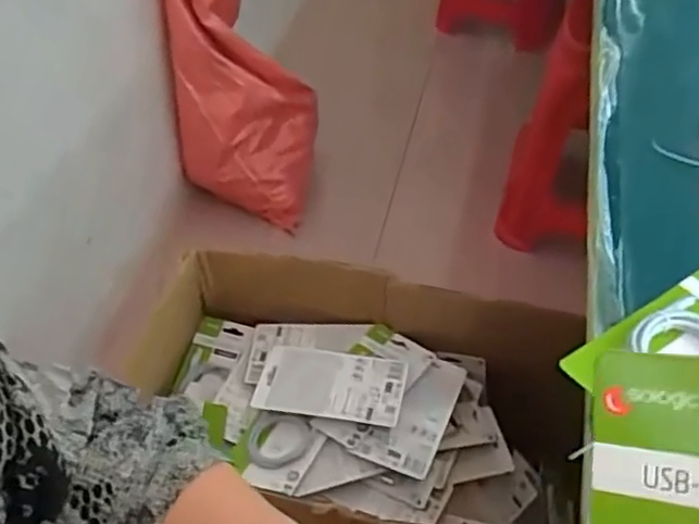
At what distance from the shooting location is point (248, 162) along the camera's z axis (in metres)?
1.558

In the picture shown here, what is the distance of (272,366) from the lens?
857 mm

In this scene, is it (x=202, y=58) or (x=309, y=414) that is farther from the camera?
(x=202, y=58)

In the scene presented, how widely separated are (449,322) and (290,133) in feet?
2.825

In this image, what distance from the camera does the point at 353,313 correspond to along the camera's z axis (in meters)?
0.916

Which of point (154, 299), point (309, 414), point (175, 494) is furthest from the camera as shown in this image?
point (154, 299)

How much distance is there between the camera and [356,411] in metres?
0.790

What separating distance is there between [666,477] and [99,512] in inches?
9.52

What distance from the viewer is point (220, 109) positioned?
1514 mm

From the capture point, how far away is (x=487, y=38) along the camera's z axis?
2242 mm

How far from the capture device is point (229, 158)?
1.555m

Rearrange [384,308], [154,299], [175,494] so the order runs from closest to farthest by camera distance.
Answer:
[175,494] < [384,308] < [154,299]

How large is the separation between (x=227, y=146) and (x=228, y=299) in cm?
67.8

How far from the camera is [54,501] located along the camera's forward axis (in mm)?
298

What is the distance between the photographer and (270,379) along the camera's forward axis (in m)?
0.834

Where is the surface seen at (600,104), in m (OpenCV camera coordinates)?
(0.244, -0.151, 0.650)

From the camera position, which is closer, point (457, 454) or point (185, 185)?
point (457, 454)

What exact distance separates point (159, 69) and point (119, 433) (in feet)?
4.237

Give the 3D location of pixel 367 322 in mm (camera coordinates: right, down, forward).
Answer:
(26, 85, 927)

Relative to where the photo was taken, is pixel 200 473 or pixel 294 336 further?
pixel 294 336

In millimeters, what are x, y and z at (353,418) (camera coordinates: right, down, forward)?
(5, 185, 786)

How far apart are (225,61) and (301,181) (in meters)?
0.324
